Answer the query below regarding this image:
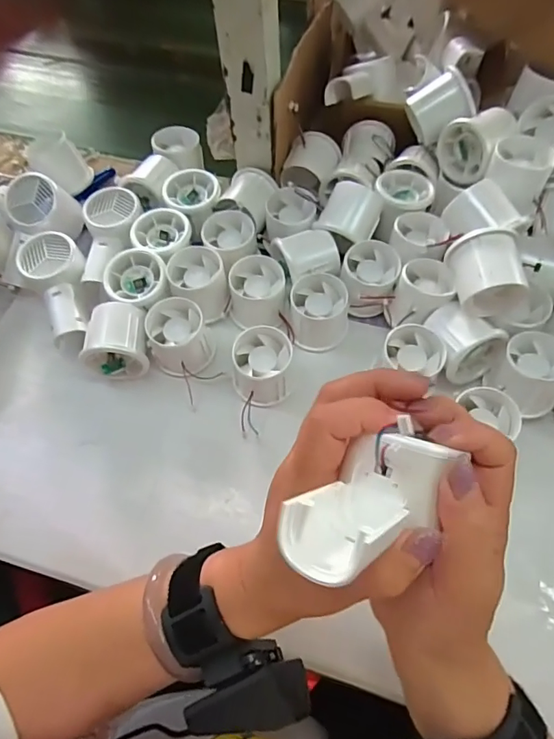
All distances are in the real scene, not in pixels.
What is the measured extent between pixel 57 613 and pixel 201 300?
0.266m

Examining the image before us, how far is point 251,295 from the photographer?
43.4cm

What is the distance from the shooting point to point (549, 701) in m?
0.326

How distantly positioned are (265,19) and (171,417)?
333 mm

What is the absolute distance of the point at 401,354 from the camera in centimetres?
40.0

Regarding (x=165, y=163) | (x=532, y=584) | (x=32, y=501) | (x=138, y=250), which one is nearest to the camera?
(x=532, y=584)

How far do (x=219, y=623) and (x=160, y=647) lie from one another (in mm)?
40

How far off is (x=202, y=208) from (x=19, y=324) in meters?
0.220

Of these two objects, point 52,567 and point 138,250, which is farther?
point 138,250

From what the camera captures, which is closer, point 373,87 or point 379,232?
point 379,232

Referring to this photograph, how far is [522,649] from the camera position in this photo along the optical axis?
346mm

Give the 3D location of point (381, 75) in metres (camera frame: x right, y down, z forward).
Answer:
(0.116, -0.325, 0.527)

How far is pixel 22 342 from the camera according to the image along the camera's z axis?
47.0 centimetres

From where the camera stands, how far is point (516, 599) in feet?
1.183

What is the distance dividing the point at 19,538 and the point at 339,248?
0.374 metres

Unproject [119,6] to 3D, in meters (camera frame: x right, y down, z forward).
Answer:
(-0.247, -0.570, 0.747)

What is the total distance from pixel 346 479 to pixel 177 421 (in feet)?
0.780

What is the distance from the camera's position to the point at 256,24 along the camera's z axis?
14.48 inches

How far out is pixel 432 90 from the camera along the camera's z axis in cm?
46.4

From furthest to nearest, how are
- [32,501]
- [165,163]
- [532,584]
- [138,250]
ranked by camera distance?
[165,163] > [138,250] > [32,501] > [532,584]

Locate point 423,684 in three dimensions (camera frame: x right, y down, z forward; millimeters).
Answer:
(74, 160, 236)

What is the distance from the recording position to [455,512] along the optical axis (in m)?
0.200

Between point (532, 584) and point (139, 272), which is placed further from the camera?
point (139, 272)
